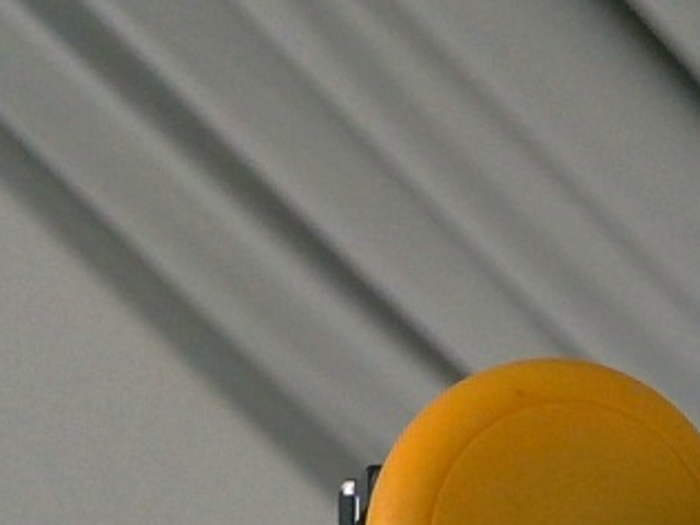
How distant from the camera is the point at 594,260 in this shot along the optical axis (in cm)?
53.7

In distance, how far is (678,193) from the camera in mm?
462

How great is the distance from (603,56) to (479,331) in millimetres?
279

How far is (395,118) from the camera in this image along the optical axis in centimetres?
54.6

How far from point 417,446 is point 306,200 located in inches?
23.13

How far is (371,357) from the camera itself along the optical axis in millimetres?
781

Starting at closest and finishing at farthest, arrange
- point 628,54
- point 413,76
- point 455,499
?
point 455,499
point 628,54
point 413,76

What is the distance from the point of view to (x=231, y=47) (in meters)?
0.592

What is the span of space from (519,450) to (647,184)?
0.421 meters

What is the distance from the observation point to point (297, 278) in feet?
2.470

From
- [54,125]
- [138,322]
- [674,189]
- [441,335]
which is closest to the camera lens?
[674,189]

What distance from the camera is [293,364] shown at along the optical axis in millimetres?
871

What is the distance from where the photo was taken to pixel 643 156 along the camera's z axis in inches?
18.07

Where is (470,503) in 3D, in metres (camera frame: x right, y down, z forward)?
(0.011, 0.022, 0.079)

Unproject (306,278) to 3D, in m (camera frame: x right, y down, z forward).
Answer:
(-0.035, 0.014, 0.746)

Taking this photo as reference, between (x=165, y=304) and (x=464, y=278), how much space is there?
386mm

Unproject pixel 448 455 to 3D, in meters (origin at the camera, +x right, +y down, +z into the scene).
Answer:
(0.009, 0.018, 0.082)

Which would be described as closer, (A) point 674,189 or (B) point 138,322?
(A) point 674,189

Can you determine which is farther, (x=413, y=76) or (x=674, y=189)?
(x=413, y=76)

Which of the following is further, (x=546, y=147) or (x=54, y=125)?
(x=54, y=125)

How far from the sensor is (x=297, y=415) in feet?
3.004

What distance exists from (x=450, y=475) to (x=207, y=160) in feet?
2.118

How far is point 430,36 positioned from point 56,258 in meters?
0.532
